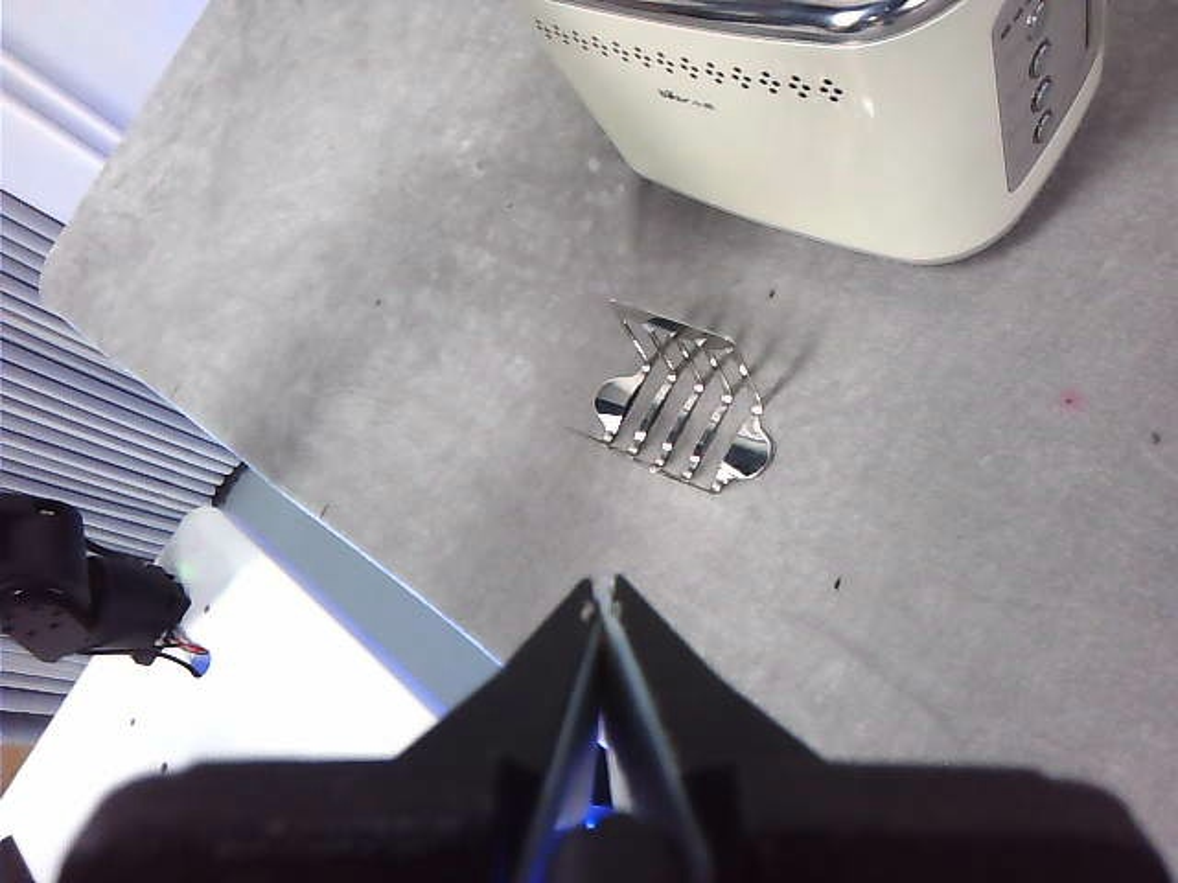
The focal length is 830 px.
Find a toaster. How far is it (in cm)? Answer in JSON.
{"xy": [886, 127], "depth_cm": 31.9}
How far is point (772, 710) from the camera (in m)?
0.390
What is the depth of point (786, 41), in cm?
29.7
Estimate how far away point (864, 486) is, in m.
0.405
